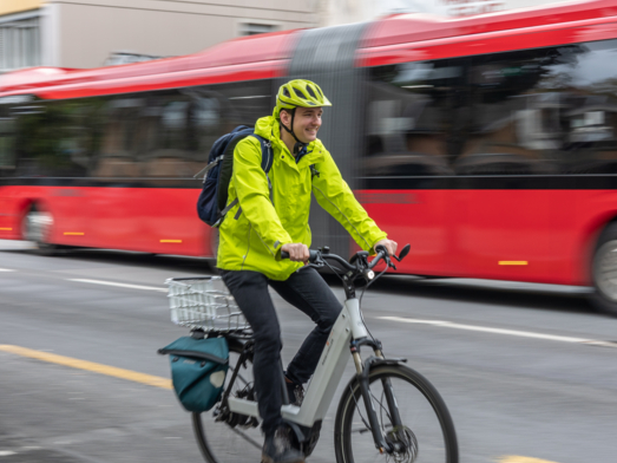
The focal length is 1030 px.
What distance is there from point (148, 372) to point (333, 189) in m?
3.24

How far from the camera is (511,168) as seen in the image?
10.4 m

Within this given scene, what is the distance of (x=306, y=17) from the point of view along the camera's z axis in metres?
40.5

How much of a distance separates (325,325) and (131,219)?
37.8ft

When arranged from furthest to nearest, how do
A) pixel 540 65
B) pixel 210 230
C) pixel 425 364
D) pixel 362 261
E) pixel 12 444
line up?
pixel 210 230 → pixel 540 65 → pixel 425 364 → pixel 12 444 → pixel 362 261

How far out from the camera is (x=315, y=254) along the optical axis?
12.7 feet

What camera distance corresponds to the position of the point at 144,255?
17.7 metres

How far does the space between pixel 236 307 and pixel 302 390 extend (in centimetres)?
45

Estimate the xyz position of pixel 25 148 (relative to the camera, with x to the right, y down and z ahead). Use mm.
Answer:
(-4917, -1445, 18044)

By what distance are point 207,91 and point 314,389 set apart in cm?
1035

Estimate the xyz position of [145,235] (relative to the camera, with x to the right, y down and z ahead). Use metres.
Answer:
(-2.37, 0.06, 15.10)

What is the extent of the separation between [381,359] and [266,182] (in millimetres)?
841

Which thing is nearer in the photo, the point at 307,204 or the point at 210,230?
the point at 307,204

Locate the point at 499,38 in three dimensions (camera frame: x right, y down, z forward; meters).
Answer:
(1.95, -1.97, 10.45)

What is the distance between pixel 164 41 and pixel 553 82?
93.5 feet

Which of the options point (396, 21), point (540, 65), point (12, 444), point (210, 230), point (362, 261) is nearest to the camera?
point (362, 261)

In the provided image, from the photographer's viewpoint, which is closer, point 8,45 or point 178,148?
point 178,148

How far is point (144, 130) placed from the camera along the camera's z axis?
15.1m

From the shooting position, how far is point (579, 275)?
9.88 m

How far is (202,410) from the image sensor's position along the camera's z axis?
4491 mm

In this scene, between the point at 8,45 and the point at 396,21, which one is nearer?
the point at 396,21

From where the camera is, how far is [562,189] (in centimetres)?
991

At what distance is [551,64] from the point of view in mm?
9918
